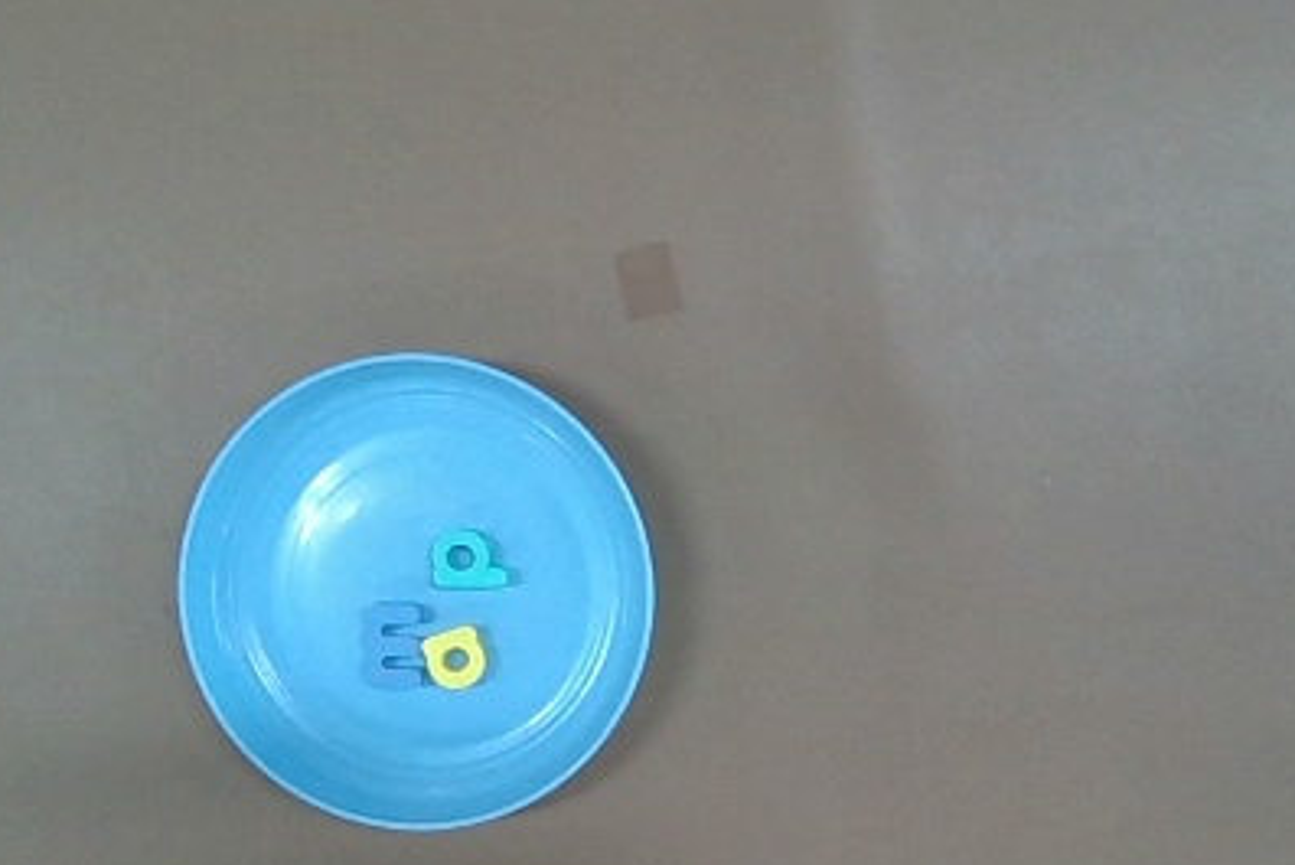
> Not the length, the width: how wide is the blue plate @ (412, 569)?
approximately 19.7 cm
